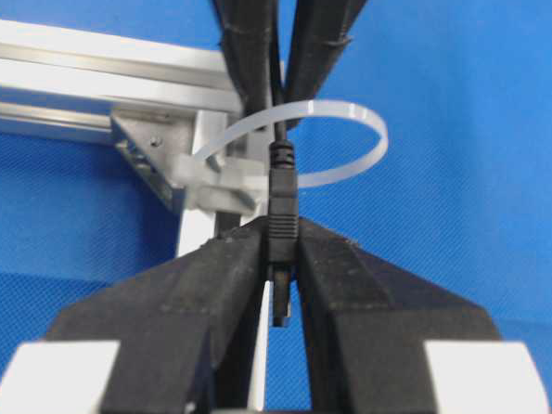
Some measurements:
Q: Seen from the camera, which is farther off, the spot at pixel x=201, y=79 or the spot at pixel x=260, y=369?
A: the spot at pixel x=201, y=79
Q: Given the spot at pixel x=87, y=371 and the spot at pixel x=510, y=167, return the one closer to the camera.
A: the spot at pixel x=87, y=371
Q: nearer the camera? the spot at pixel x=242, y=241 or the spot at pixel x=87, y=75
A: the spot at pixel x=242, y=241
